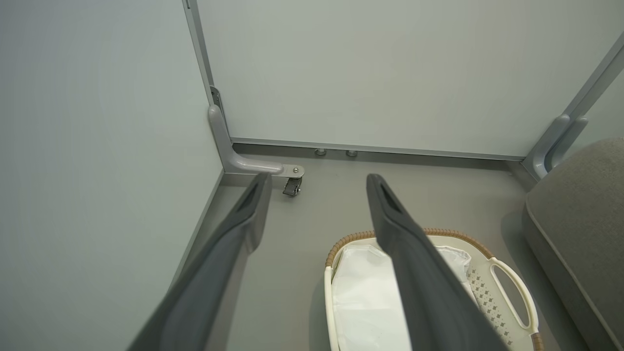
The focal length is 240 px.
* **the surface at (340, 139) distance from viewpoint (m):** 0.700
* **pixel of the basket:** (507, 287)
